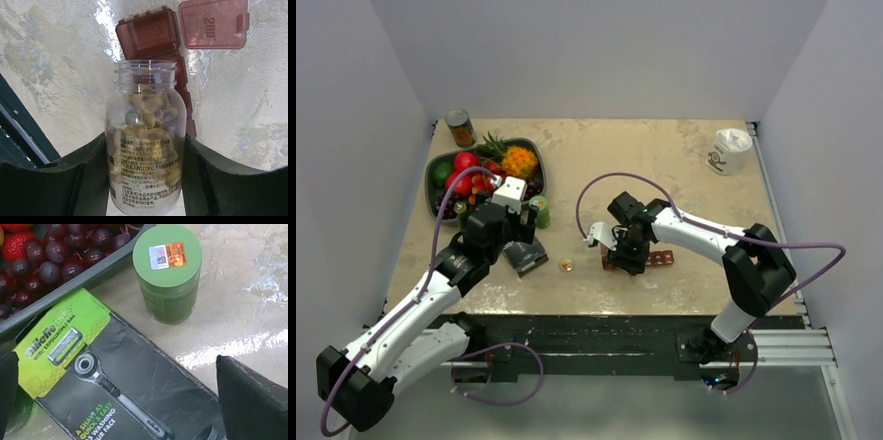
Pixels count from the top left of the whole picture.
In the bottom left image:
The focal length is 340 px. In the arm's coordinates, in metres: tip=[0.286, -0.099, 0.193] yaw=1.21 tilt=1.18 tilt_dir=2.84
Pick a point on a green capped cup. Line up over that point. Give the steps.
Green capped cup: pixel (168, 271)
Spot straight below the gripper: (146, 390)
Offset right in the picture ≈ 0.022 m
Offset up in the picture ≈ 0.075 m
Picture right, in the arm's axes = (cos(yaw), sin(yaw)) = (cos(1.21), sin(1.21)) = (0.353, 0.936)
Picture up, in the arm's axes = (-sin(yaw), cos(yaw)) = (-0.936, 0.353)
Move = offset right × picture right + offset up × picture up = 0.022 × (0.353, 0.936) + 0.075 × (-0.936, 0.353) = (-0.062, 0.047) m
Target = tip + move = (0.286, -0.099) + (-0.062, 0.047) = (0.224, -0.052) m
Distance to move = √((-0.062)² + 0.047²) = 0.078 m
Already lined up (within 0.02 m)? 0.078 ≥ 0.02, so no
